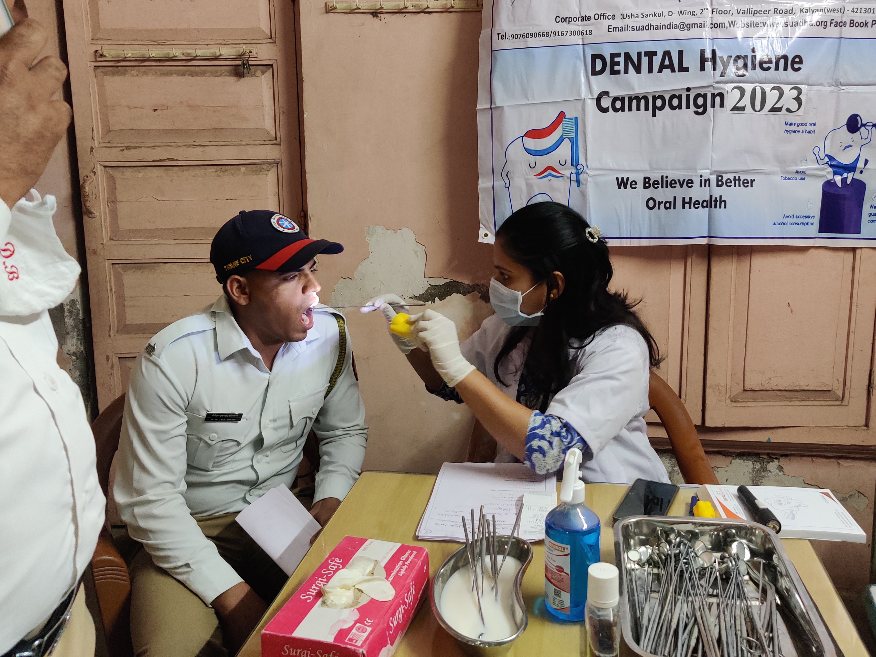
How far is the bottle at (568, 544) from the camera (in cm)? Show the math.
Endpoints: (572, 447), (571, 621)
Physical span ≈ 22.3 cm
Span in the image = √((572 - 571)² + (621 - 447)²) = 174 px
Focal length ≈ 800 px
Distance from the camera = focal length × physical span / span in the image = 800 × 22.3 / 174 = 102.5 cm
